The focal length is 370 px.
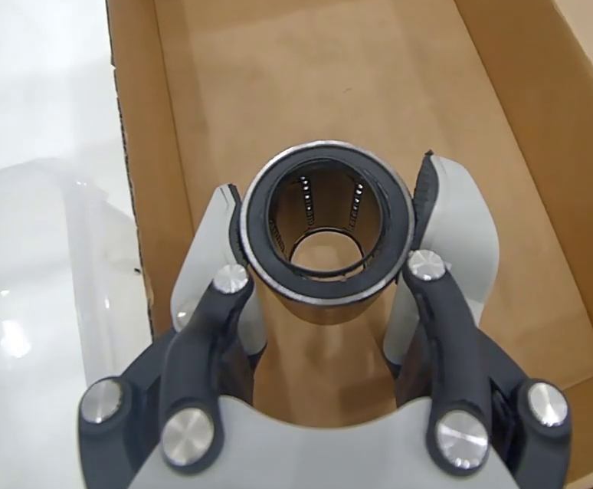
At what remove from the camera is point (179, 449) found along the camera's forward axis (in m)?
0.063

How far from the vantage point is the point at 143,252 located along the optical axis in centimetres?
14.8

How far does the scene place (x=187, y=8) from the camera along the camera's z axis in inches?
9.07

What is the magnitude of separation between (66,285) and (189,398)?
18.3 centimetres

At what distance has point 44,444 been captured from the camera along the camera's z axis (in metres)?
0.210

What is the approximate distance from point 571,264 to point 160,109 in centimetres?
24.5

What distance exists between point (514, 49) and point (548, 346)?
16.6 centimetres

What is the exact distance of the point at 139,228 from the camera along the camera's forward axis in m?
0.149

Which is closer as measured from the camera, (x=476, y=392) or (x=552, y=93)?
(x=476, y=392)

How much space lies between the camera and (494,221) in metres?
0.197

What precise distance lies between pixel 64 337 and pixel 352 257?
0.159 m

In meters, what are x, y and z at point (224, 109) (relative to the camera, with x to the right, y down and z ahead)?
(-0.046, -0.082, 0.220)

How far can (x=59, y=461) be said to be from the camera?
20.9 cm

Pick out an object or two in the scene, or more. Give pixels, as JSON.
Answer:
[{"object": "ring-shaped bearing", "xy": [400, 234]}]

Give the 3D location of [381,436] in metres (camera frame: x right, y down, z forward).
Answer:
(0.014, 0.031, 0.063)

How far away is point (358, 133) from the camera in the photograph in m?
0.210

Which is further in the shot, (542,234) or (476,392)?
(542,234)

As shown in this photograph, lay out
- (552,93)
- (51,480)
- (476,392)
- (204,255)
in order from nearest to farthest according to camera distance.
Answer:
1. (476,392)
2. (204,255)
3. (552,93)
4. (51,480)
